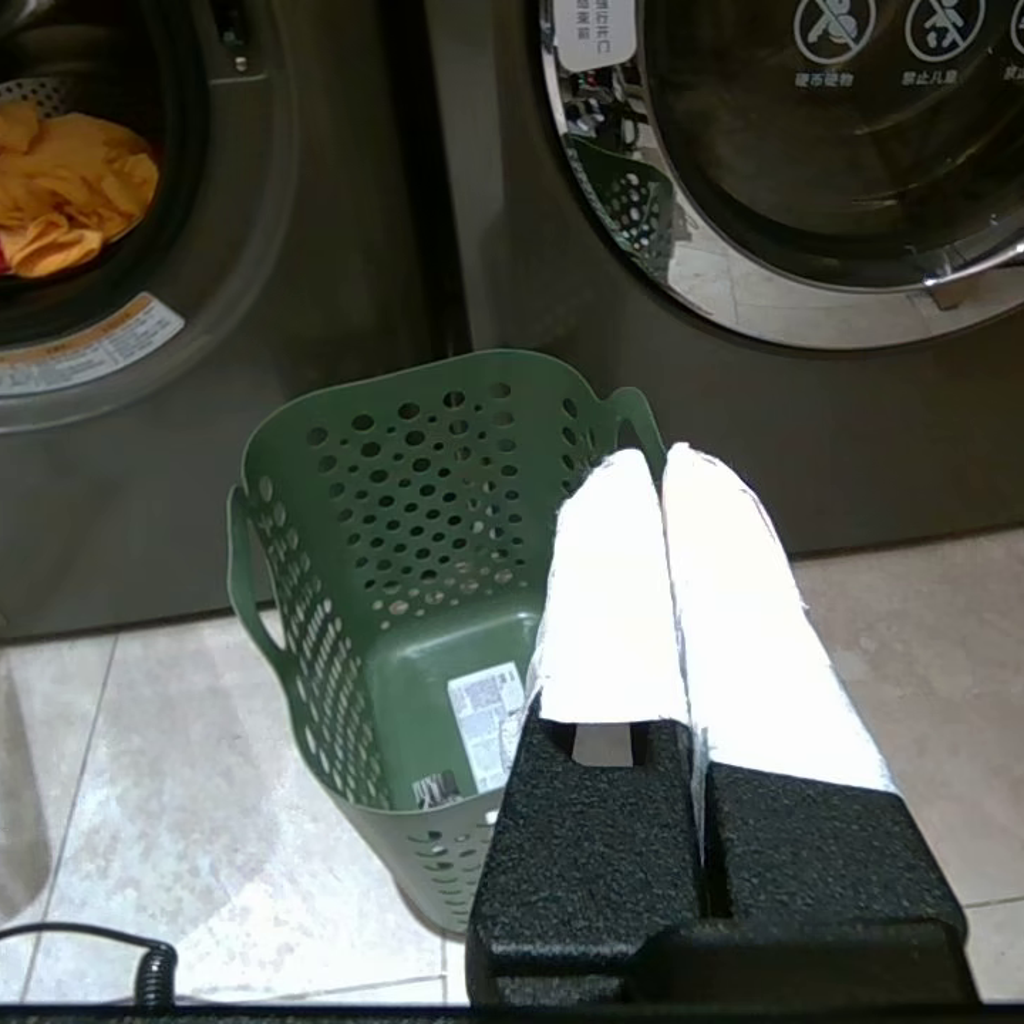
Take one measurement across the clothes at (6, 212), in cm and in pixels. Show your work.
Actual span ≈ 15.5 cm
Opposite edges: (3, 275), (12, 102)
Apparent span = √((12 - 3)² + (275 - 102)²) = 173 px
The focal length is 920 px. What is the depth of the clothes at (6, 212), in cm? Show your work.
Distance from the camera = focal length × actual span / apparent span = 920 × 15.5 / 173 = 82.4 cm
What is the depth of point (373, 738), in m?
0.856
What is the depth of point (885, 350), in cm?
78.8
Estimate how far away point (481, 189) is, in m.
0.663
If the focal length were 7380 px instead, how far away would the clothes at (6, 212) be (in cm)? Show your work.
Distance from the camera = focal length × actual span / apparent span = 7380 × 15.5 / 173 = 661.2 cm
